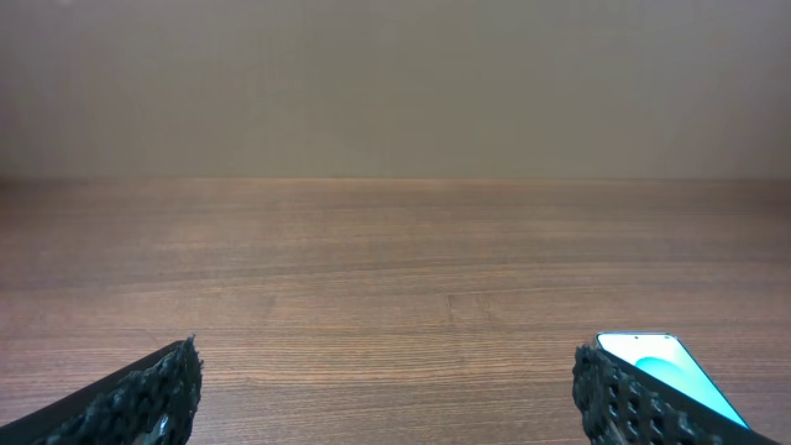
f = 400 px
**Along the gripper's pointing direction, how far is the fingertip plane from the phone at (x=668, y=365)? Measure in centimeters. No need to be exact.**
Roughly 16cm ahead of the tips.

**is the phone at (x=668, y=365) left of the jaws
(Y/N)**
N

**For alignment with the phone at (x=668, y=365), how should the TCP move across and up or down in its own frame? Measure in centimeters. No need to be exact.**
Shift 21cm right and 16cm down.

